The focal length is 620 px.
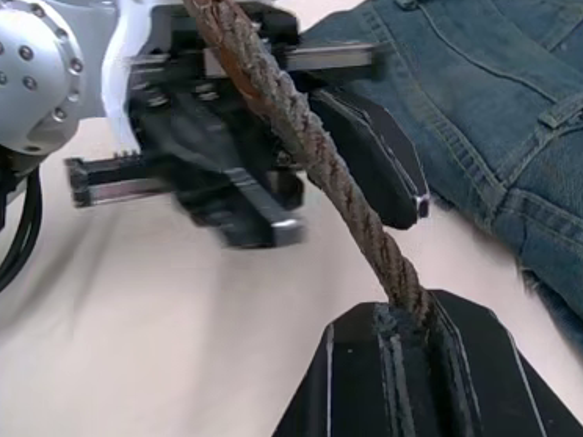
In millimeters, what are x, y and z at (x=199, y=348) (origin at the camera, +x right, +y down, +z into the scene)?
(-45, 64, 306)

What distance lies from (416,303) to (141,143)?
12.0cm

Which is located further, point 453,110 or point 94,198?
point 453,110

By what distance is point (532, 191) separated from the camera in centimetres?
25.1

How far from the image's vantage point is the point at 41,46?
0.819 ft

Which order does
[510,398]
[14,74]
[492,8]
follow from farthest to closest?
[492,8]
[14,74]
[510,398]

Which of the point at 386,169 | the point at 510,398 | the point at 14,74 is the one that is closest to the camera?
the point at 510,398

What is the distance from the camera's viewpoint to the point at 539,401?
63 mm

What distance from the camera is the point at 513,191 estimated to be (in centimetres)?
25.7

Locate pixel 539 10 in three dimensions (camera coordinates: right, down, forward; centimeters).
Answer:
(14.9, -12.5, 36.0)

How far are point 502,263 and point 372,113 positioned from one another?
13.2 cm

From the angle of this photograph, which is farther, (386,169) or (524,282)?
(524,282)

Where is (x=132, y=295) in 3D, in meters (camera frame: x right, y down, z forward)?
(-0.087, 0.043, 0.348)

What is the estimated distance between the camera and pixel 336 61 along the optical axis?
0.19 metres

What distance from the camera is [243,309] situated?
12.19 inches

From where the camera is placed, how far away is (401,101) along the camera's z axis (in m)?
0.34

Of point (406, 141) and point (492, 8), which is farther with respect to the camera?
point (492, 8)

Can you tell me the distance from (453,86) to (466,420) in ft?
0.95

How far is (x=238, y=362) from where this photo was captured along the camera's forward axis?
291mm

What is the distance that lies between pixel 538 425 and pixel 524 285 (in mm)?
212

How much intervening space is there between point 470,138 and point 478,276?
0.07m

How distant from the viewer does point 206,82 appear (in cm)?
18.7

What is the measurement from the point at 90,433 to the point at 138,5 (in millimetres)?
209
